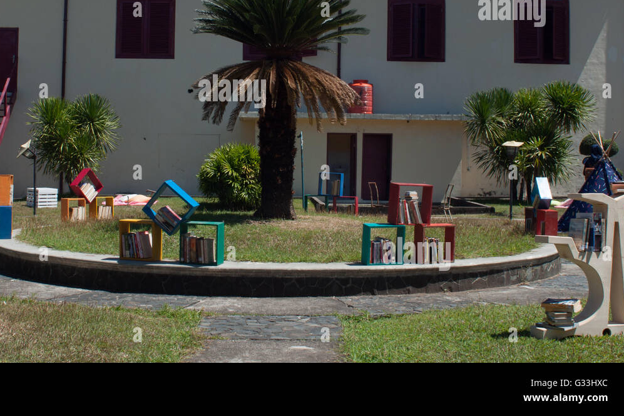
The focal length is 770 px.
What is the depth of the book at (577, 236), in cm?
748.4
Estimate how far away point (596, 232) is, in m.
7.438
